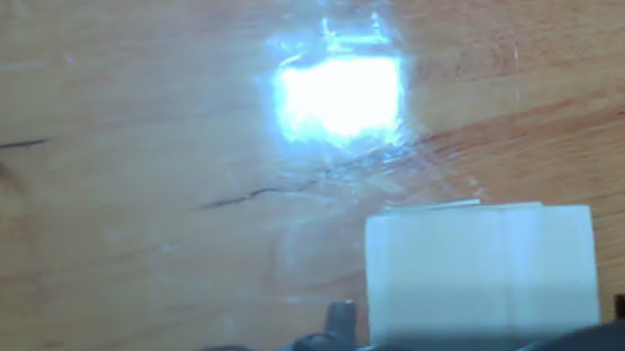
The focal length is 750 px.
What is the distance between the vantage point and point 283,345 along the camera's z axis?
0.481 m

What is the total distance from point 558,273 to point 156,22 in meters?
0.368

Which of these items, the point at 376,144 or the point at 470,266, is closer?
the point at 470,266

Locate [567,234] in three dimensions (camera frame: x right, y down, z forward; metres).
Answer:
(0.065, 0.015, 0.191)

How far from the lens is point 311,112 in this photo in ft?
1.600

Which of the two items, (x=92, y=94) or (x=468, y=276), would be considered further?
(x=92, y=94)

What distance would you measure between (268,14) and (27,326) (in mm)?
250

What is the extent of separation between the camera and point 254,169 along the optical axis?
0.489 metres

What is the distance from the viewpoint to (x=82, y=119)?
0.497m

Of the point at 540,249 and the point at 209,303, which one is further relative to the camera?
the point at 209,303

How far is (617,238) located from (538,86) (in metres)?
0.108

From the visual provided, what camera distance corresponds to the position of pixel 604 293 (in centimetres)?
47.2

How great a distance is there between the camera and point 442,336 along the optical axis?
0.633 feet

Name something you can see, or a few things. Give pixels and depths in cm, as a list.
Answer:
- top block (482, 269): 19.3 cm

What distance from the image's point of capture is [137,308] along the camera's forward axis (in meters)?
0.491

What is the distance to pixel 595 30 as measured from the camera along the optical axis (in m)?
0.477

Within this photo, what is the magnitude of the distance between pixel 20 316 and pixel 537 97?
1.170ft

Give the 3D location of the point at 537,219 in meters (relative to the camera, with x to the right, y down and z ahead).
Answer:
(0.058, 0.011, 0.192)
